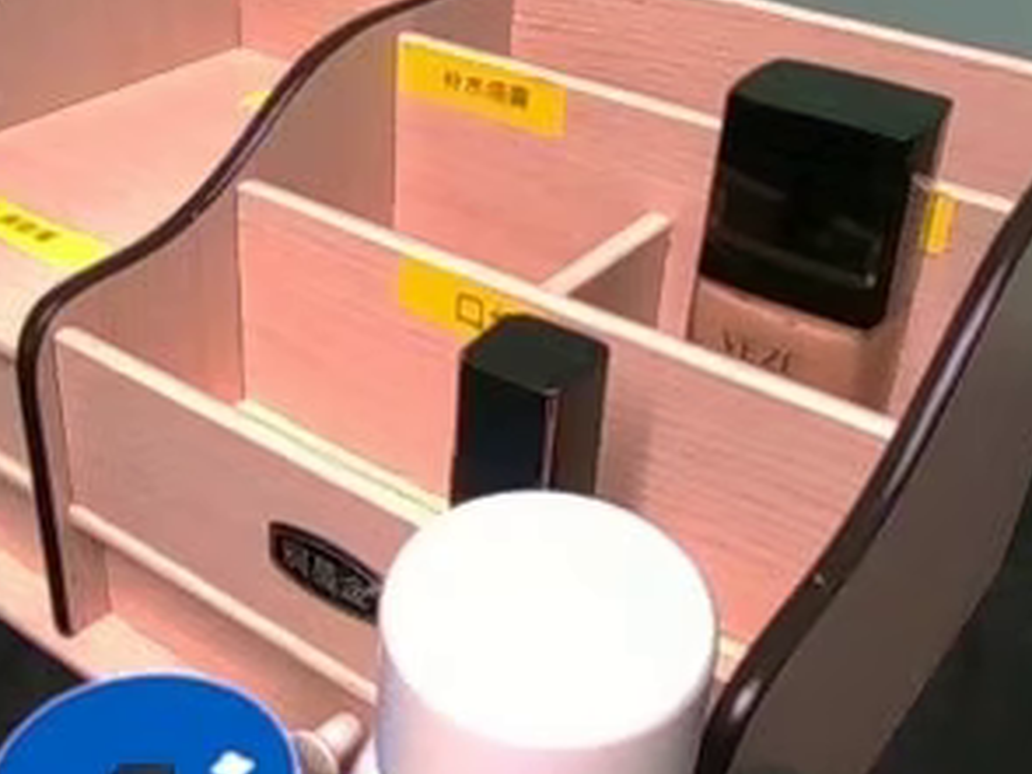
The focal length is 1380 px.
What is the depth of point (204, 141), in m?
0.393
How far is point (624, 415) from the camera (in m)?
0.272
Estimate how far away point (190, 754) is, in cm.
23.7
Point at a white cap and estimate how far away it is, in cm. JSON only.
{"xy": [550, 625], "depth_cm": 14.0}
